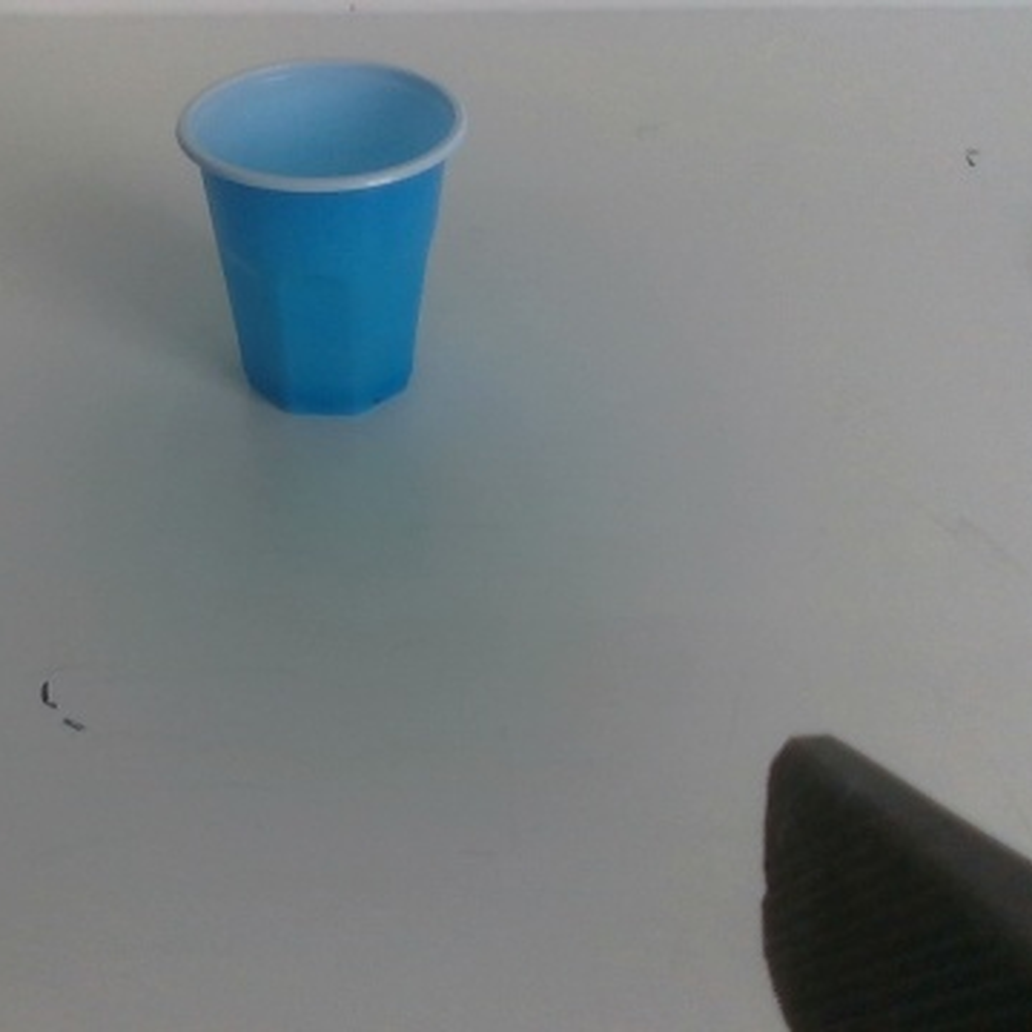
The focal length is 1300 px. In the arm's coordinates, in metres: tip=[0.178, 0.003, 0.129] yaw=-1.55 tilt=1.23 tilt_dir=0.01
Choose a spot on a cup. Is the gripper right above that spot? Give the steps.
Cup: at (316, 236)
Where the gripper would land: below the picture
Offset right in the picture: about -0.007 m
Offset up in the picture: about 0.223 m
Picture right, in the arm's axes = (cos(yaw), sin(yaw)) = (cos(-1.55), sin(-1.55)) = (0.021, -1.000)
Picture up, in the arm's axes = (-sin(yaw), cos(yaw)) = (1.000, 0.021)
Move = offset right * picture right + offset up * picture up = -0.007 * (0.021, -1.000) + 0.223 * (1.000, 0.021) = (0.223, 0.012) m
Goal = tip + move = (0.178, 0.003) + (0.223, 0.012) = (0.401, 0.015) m
Length of the move = sqrt(0.223^2 + 0.012^2) = 0.223 m
Lined up (within 0.02 m)? 0.223 >= 0.02, so no
